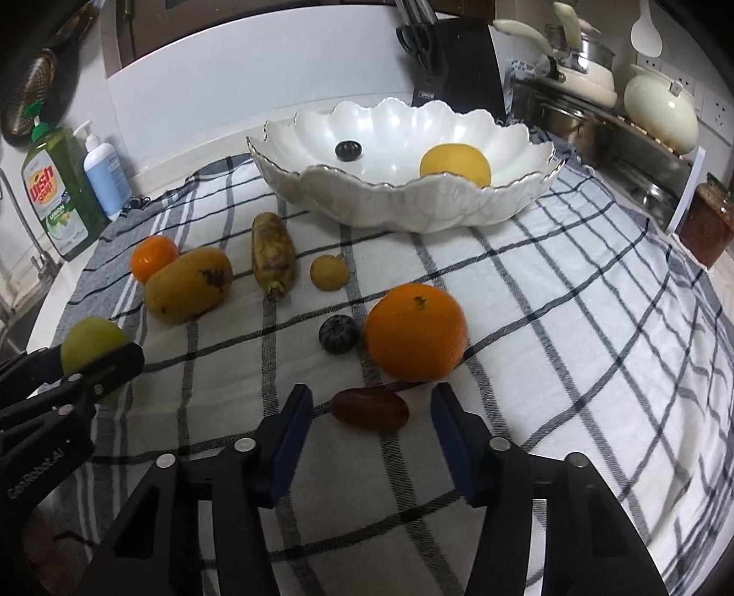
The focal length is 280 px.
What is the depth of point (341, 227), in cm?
22.0
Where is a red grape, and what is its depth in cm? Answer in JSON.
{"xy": [369, 408], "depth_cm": 11.4}
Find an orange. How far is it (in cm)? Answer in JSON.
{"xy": [415, 331], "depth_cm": 11.5}
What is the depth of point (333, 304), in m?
0.170
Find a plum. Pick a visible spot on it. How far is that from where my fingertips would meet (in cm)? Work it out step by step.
Where the fingertips would meet: pixel (373, 393), depth ≈ 12.9 cm
Plum: pixel (338, 333), depth ≈ 14.1 cm
Ahead = object depth - fingertip depth = 14.1 - 12.9 = 1.2 cm
Right of the fingertips ≈ -1.7 cm
Down from the fingertips ≈ -2.7 cm
Distance = √(ahead² + right² + down²) = √(1.2² + (-1.7)² + (-2.7)²) = 3.4 cm
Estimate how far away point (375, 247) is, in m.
0.201
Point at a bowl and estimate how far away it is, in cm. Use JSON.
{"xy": [413, 206], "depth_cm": 14.8}
